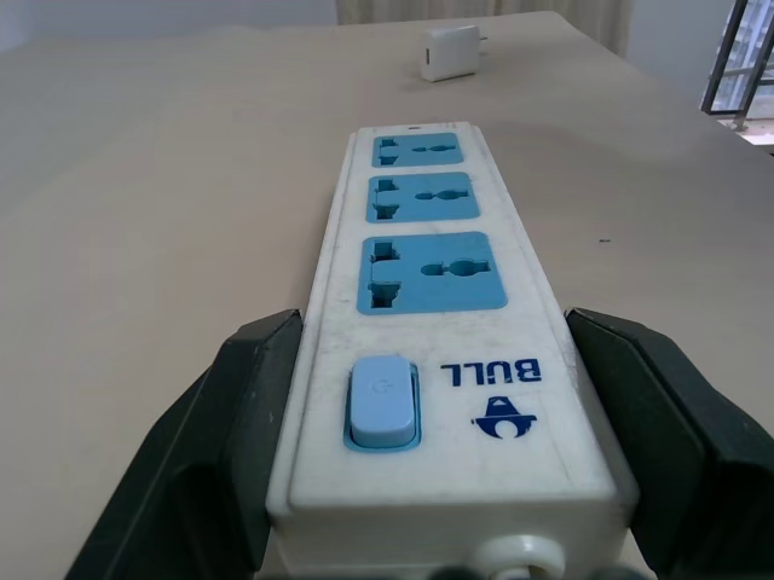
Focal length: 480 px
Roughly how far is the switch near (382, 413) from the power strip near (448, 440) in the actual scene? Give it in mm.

Around 11 millimetres, point to point.

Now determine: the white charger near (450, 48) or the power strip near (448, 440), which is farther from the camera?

The white charger is the farther one.

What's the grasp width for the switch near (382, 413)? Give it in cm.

It measures about 1.1 centimetres.

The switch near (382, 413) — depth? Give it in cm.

Looks like 7.7 centimetres.

